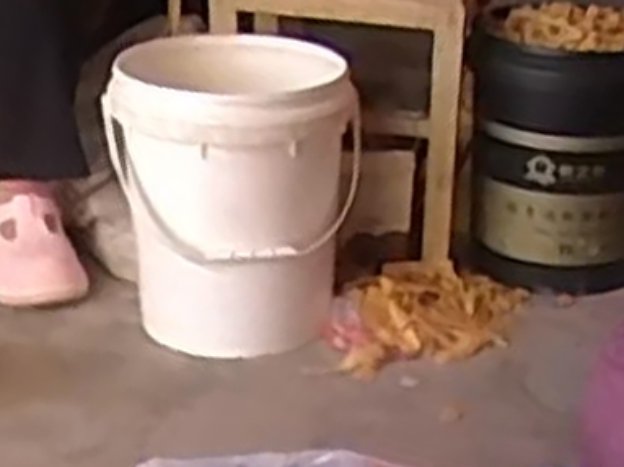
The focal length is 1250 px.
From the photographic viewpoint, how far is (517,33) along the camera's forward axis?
1.727 metres

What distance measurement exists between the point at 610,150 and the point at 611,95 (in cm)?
9.0

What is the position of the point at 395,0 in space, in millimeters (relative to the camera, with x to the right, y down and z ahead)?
(110, -306, 1653)

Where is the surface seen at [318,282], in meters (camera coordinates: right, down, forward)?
(0.009, 0.064, 1.635)

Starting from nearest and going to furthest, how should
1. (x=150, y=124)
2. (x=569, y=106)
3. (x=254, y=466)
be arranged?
(x=254, y=466)
(x=150, y=124)
(x=569, y=106)

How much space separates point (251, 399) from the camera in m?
1.537

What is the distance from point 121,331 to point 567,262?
0.629m

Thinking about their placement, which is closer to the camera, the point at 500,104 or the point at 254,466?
the point at 254,466

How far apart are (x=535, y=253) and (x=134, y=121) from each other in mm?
628

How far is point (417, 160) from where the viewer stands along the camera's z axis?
70.28 inches

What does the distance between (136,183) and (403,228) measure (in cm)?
46.1

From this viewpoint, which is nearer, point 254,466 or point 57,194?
point 254,466

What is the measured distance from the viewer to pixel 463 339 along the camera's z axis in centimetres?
164.9

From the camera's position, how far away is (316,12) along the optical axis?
1694 millimetres

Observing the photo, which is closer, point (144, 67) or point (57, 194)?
point (144, 67)

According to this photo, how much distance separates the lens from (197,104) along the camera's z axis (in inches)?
57.02

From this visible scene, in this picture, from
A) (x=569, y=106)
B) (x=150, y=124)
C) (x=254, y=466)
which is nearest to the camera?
(x=254, y=466)

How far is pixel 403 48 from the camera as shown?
1.781 m

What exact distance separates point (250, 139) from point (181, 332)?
0.959 feet

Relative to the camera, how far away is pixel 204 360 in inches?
63.30

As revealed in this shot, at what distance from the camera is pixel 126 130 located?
1481mm

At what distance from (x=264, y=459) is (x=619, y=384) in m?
0.370

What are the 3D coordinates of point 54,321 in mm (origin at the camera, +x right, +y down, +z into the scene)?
(-340, 118, 1710)
